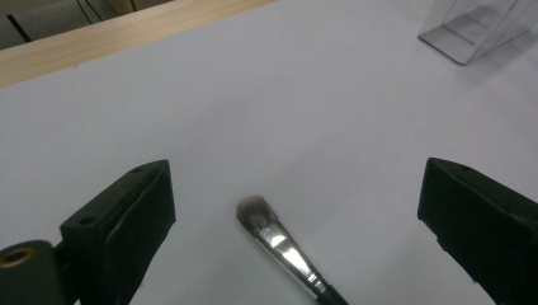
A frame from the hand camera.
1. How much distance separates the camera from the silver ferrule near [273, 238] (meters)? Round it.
Roughly 0.17 m
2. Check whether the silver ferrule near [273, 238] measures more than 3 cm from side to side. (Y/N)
N
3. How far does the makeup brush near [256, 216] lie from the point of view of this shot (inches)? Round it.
Roughly 7 in
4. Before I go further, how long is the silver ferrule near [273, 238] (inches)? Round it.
Roughly 2 in
